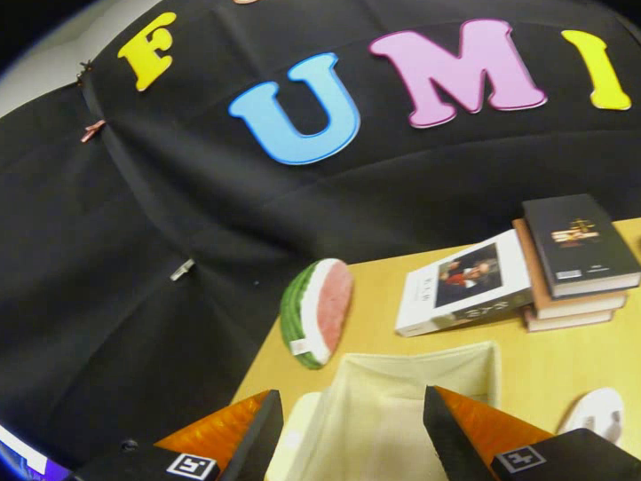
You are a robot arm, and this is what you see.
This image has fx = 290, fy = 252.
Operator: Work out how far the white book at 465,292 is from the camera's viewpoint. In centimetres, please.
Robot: 49 cm
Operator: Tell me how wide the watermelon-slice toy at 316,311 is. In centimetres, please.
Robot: 15 cm
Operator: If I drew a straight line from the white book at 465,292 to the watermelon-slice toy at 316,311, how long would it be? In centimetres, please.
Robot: 31 cm
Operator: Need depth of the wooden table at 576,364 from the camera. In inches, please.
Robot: 14 in
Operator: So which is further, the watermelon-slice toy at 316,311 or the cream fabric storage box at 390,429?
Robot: the watermelon-slice toy
